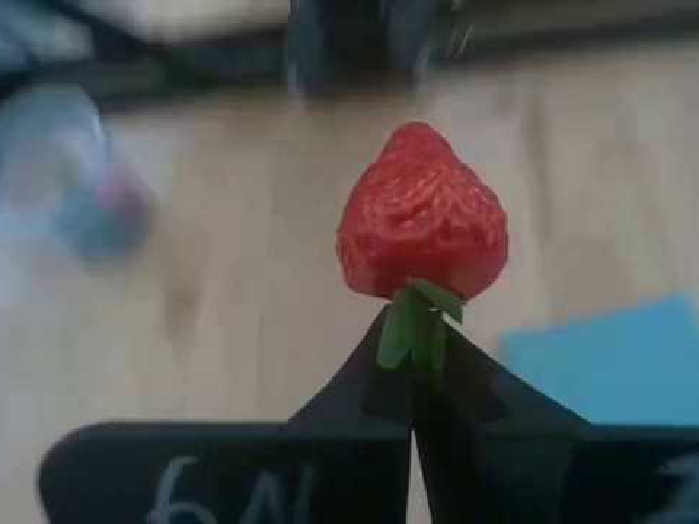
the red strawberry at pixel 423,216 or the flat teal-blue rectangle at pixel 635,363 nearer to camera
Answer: red strawberry
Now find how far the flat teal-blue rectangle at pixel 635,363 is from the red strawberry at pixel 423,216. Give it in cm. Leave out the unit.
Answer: 23.1
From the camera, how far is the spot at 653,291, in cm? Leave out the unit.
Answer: 27.6
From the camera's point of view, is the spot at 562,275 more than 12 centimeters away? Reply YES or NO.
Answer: YES.
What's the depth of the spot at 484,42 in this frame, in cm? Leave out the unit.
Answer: 37.2
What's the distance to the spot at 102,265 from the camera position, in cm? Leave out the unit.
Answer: 37.1
